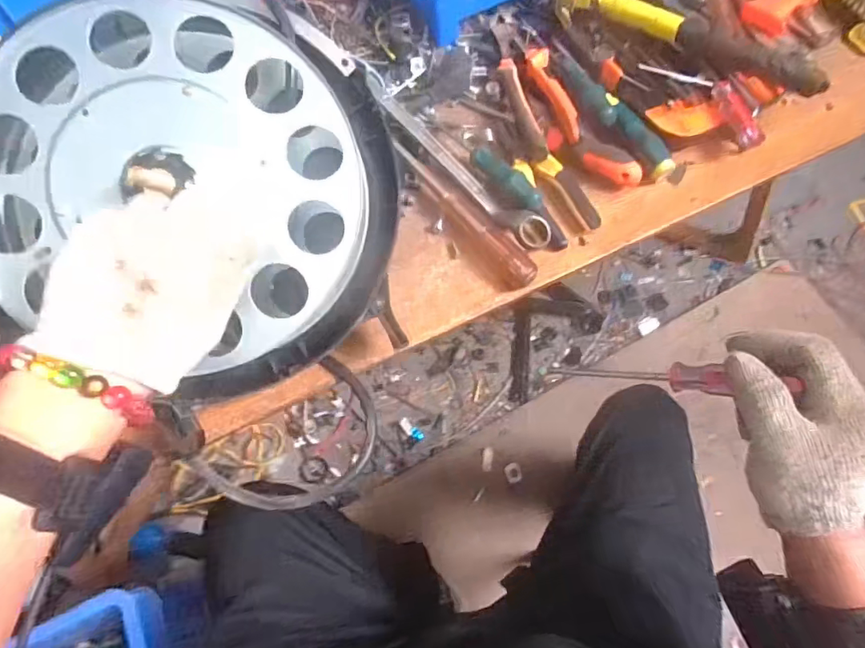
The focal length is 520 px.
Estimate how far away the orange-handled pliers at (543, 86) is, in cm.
54.5
